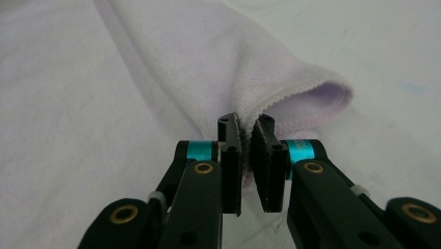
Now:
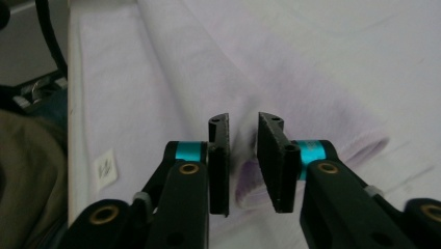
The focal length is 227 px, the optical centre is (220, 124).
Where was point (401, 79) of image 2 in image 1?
[321, 58]
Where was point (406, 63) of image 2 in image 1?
[327, 37]
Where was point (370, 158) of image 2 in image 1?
hidden
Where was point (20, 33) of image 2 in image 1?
out of view
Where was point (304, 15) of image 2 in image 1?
out of view
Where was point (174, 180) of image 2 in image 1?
on the gripper
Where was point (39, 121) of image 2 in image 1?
out of view
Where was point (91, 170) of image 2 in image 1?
out of view
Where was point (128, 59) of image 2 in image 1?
[26, 66]
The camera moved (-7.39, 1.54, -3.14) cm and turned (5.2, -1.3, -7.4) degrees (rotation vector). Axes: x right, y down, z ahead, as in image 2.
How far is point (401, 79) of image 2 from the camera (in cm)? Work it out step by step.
In image 1: (321, 58)
Lens distortion: small
Corrected for the turn = (321, 58) rotated by (-5.2, 1.3, 7.4) degrees = (332, 93)
Disparity in x = 332 - 401 = -69 px
Pixels from centre = 332 - 220 = 112 px
Depth = (focal length * move right - pixels from centre * move ahead) / disparity = (227 * (-7.39) - 112 * (-3.14)) / (-69) = (-1677.53 - (-351.68)) / (-69) = -1325.85 / (-69) = 19.2 cm
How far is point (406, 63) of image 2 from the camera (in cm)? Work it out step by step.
In image 1: (327, 37)
Lens distortion: small
Corrected for the turn = (327, 37) rotated by (-5.2, 1.3, 7.4) degrees = (339, 73)
Disparity in x = 339 - 406 = -67 px
Pixels from centre = 339 - 220 = 119 px
Depth = (focal length * move right - pixels from centre * move ahead) / disparity = (227 * (-7.39) - 119 * (-3.14)) / (-67) = (-1677.53 - (-373.66)) / (-67) = -1303.87 / (-67) = 19.5 cm
